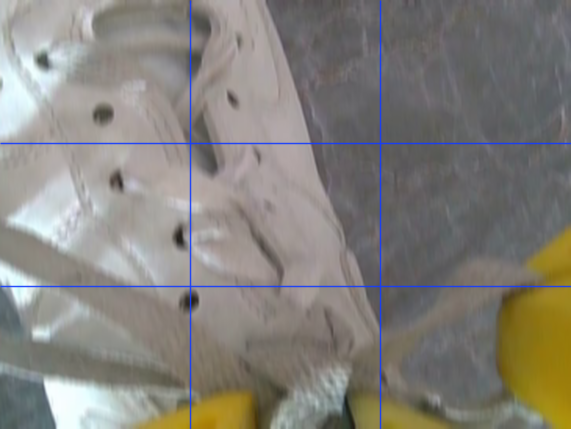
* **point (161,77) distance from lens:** 122 mm
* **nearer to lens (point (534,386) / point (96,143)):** Point (534,386)
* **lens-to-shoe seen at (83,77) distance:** 114 mm
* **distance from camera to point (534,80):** 278 mm
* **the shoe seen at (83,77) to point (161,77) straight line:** 15 mm
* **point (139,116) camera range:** 114 mm
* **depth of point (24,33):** 114 mm
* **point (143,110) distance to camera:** 115 mm
